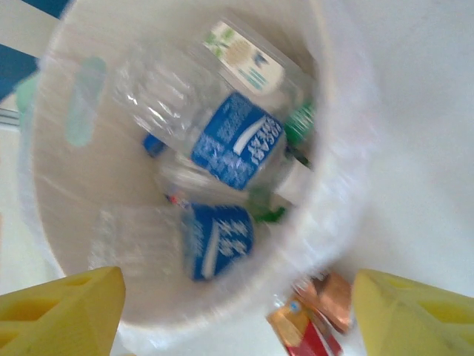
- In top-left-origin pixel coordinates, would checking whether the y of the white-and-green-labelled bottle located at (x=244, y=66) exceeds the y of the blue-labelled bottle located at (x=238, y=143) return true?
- No.
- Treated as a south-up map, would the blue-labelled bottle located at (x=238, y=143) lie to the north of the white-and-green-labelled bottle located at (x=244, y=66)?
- Yes.
